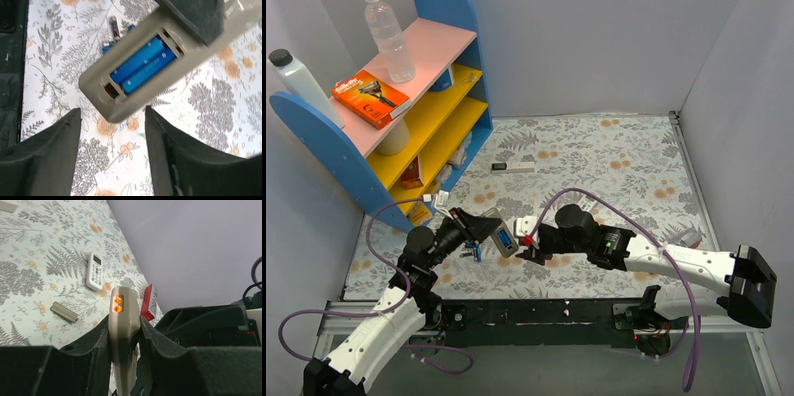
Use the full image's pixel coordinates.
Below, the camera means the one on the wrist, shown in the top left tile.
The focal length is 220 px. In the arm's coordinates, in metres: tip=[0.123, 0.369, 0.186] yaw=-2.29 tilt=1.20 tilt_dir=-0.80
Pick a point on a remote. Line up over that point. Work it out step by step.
Remote: pixel (170, 54)
Spot straight below the gripper: (108, 116)
Error right in the image ≈ 0.034 m
Error up in the image ≈ 0.035 m
Image right, in the arm's axes = (cos(yaw), sin(yaw)) = (cos(-2.29), sin(-2.29)) = (-0.659, -0.752)
Image up, in the arm's axes = (-sin(yaw), cos(yaw)) = (0.752, -0.659)
Move = error right * image right + error up * image up = 0.034 * (-0.659, -0.752) + 0.035 * (0.752, -0.659) = (0.004, -0.049) m
Target = tip + move = (0.123, 0.369) + (0.004, -0.049) = (0.127, 0.320) m
Distance to move = sqrt(0.004^2 + (-0.049)^2) = 0.049 m
Already lined up (within 0.02 m)? 0.049 >= 0.02, so no
